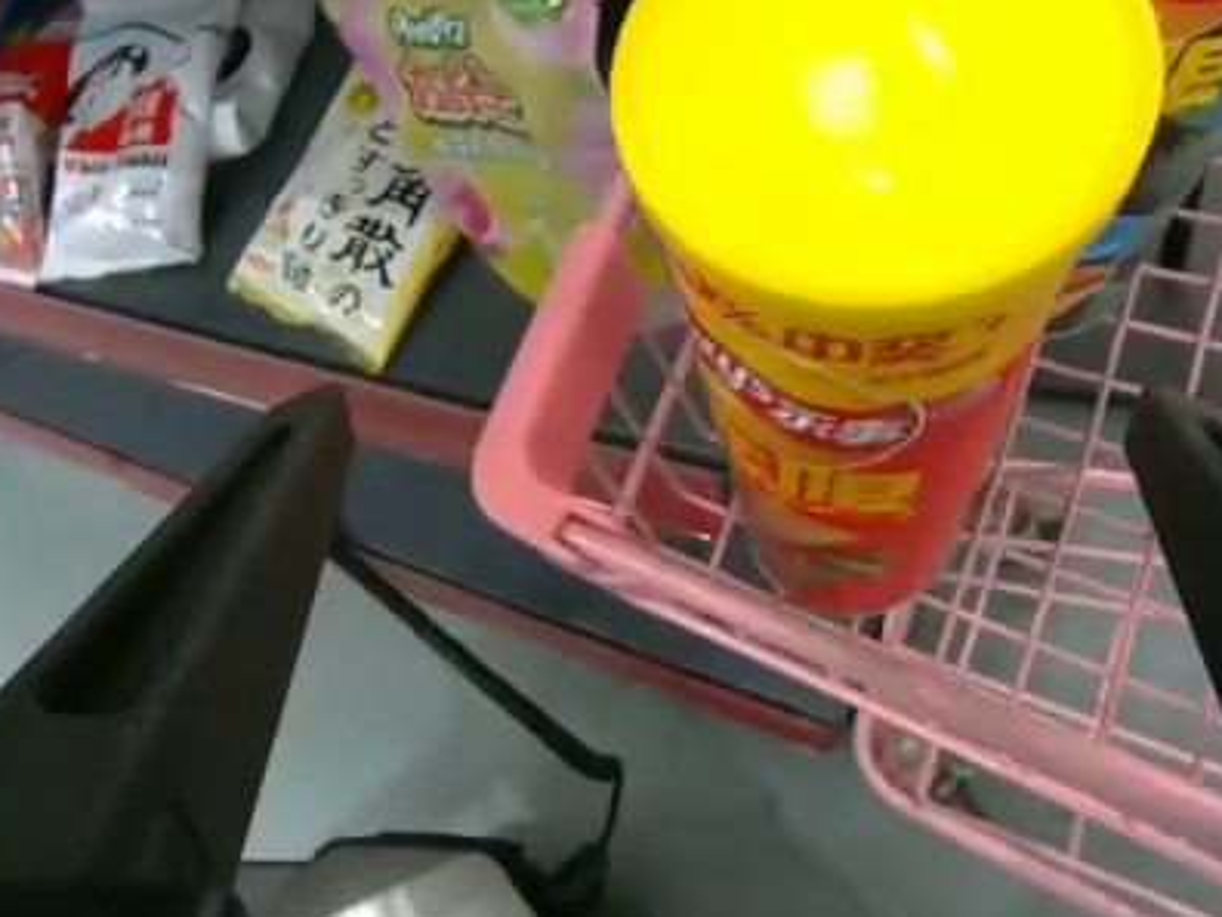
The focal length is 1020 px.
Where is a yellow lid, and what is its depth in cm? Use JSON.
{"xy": [890, 54], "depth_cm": 12.6}
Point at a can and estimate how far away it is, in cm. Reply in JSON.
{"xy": [884, 125], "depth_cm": 12.4}
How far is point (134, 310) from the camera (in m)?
0.634
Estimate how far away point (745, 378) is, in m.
0.164
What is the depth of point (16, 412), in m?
1.254
